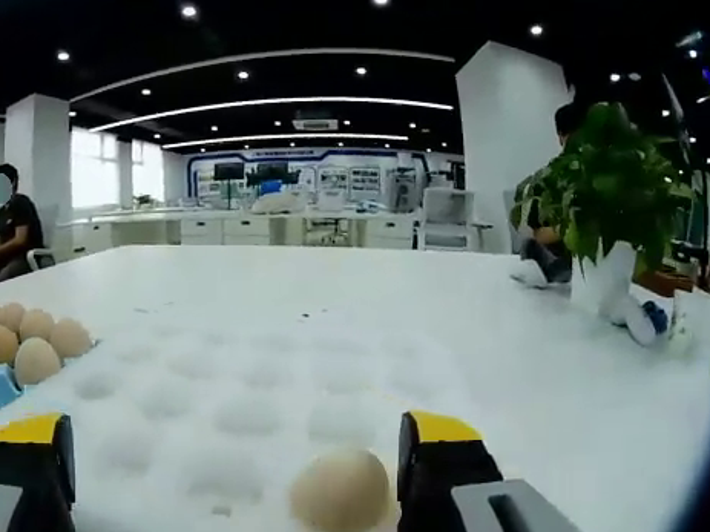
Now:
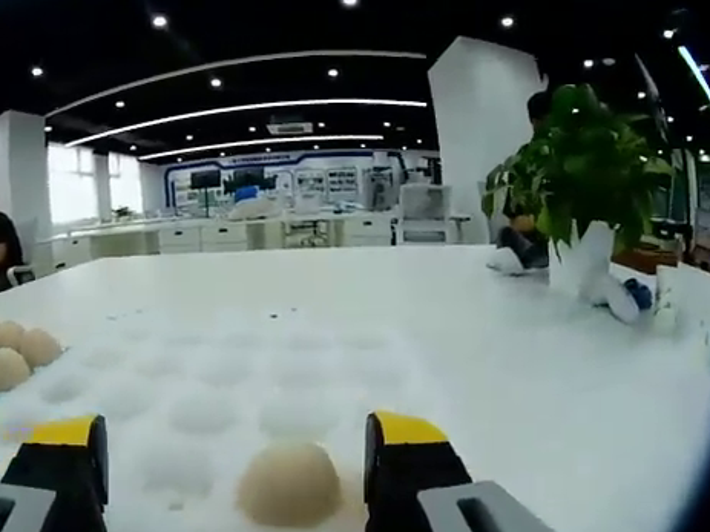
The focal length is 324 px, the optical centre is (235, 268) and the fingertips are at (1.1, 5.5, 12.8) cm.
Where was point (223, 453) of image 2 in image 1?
[270, 457]
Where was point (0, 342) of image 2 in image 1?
[27, 331]
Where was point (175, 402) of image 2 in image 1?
[217, 403]
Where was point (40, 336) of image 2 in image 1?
[70, 326]
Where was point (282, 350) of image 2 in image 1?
[321, 353]
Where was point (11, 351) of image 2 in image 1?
[41, 341]
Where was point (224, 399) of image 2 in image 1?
[266, 401]
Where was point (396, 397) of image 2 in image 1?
[430, 402]
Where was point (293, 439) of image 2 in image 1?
[344, 445]
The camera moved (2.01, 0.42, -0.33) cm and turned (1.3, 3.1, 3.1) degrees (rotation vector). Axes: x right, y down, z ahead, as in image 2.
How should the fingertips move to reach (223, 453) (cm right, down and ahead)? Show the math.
In image 1: (270, 457)
Lens distortion: too large to triangulate
Depth by eye ≈ 14.0 cm
Right of the camera ≈ -0.6 cm
Down from the camera ≈ 9.0 cm
From the fingertips = (right, down, depth) - fingertips = (-0.6, 9.0, 14.0) - (1.1, 5.5, 12.8) = (-1.7, 3.5, 1.2) cm
Would the fingertips close on that exact spot? no
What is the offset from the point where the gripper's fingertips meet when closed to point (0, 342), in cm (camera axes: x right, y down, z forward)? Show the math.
In image 1: (27, 331)
Lens distortion: too large to triangulate
Depth by eye ≈ 24.5 cm
Right of the camera ≈ -22.5 cm
Down from the camera ≈ 7.1 cm
From the fingertips = (right, down, depth) - fingertips = (-22.5, 7.1, 24.5) - (1.1, 5.5, 12.8) = (-23.6, 1.6, 11.7) cm
Would the fingertips close on that exact spot? no
